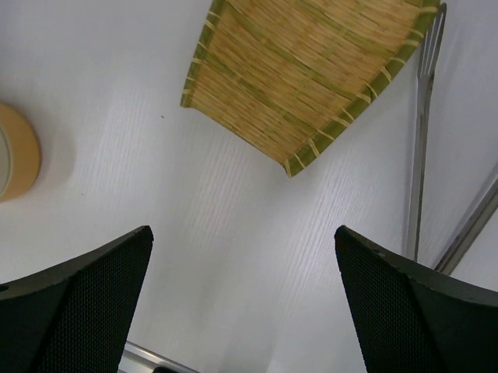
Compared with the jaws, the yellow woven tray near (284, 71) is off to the right.
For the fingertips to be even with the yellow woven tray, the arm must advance 0.181 meters.
